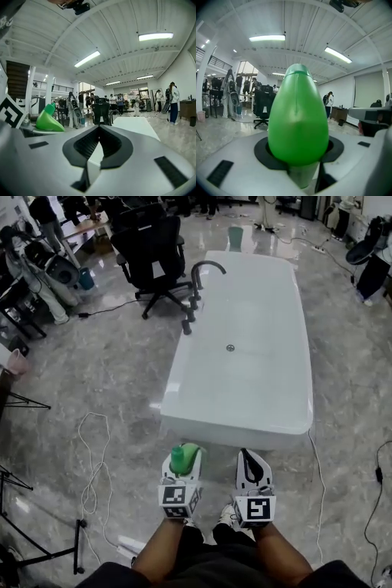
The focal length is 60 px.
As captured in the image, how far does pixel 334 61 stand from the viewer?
205.3 centimetres

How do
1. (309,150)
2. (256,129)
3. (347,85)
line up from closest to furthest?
(309,150)
(256,129)
(347,85)

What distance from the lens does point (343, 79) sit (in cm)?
284.1

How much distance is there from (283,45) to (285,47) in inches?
5.51

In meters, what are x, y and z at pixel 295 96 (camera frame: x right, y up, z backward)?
(0.002, 0.003, -0.094)

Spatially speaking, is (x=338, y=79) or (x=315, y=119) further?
(x=338, y=79)

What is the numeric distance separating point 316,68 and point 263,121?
3.737m

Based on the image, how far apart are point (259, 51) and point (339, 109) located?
484.5 cm

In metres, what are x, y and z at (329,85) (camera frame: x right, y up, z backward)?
(2.888, 0.998, -4.185)

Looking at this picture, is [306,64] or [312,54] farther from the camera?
[306,64]

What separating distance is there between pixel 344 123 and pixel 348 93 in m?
1.710

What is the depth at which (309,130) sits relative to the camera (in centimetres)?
8.2

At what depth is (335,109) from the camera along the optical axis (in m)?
2.846

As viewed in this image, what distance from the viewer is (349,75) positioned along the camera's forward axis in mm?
2423

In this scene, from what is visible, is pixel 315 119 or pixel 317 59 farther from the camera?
pixel 317 59

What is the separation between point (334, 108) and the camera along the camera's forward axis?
295.9cm

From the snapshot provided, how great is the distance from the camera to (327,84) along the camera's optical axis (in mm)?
4407

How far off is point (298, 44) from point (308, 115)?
2.575 meters

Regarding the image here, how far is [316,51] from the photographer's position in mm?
1840

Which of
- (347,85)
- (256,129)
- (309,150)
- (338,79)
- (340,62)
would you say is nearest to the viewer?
(309,150)

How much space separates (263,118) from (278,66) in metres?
3.472

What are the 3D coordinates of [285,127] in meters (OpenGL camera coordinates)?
(-0.013, -0.046, -0.084)

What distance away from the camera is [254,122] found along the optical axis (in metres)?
1.617
